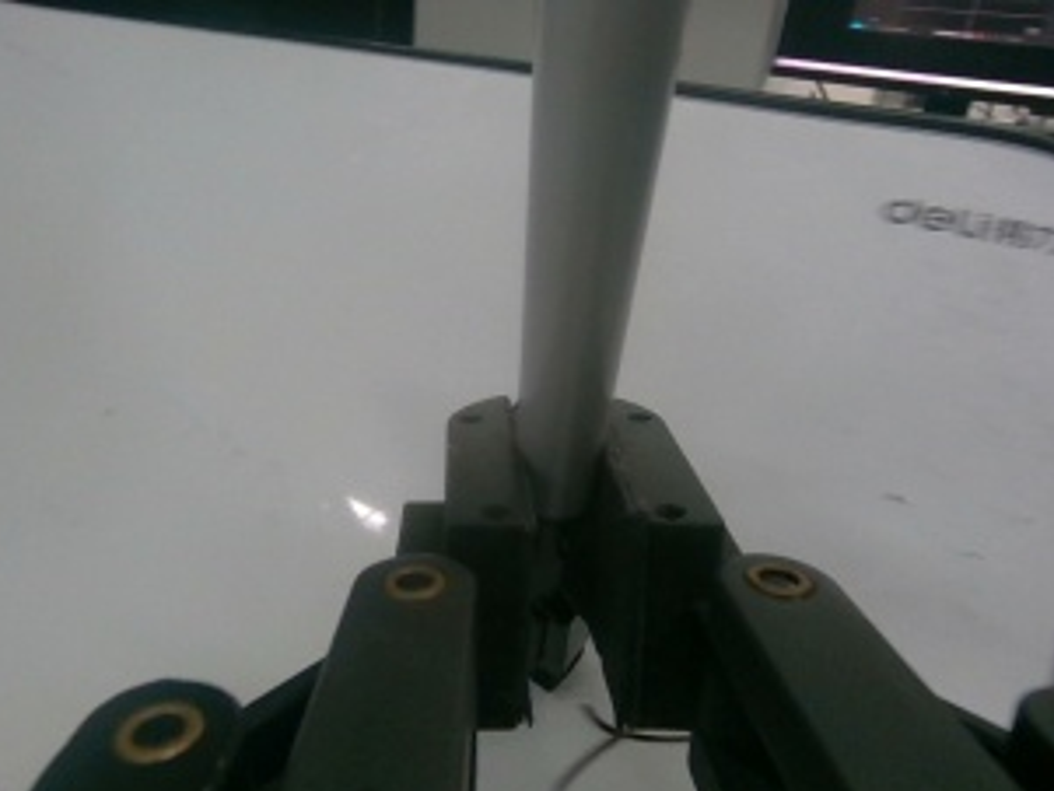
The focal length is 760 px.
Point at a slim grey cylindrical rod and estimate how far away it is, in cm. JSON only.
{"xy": [611, 40], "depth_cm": 5.8}
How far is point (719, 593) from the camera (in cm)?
7.2
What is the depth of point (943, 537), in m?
0.117
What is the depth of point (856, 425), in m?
0.129
